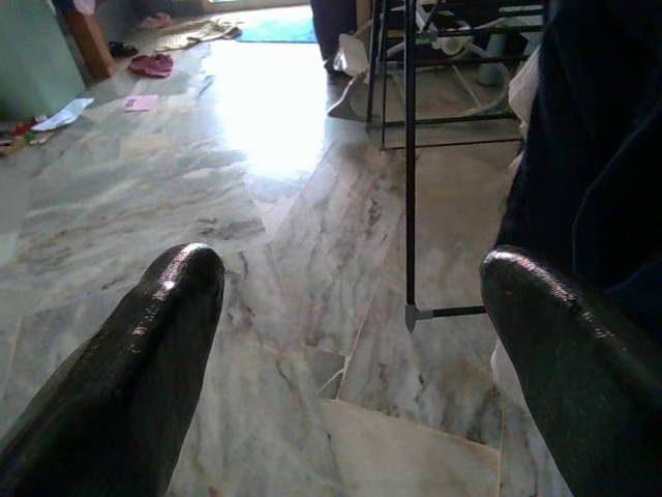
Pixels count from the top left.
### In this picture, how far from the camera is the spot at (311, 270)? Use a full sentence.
In this image, the depth of the spot at (311, 270) is roughly 105.2 cm.

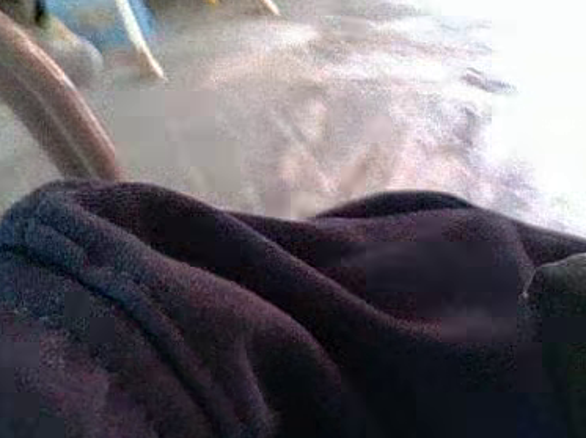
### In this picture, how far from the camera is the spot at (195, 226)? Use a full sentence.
In this image, the depth of the spot at (195, 226) is roughly 10.8 cm.

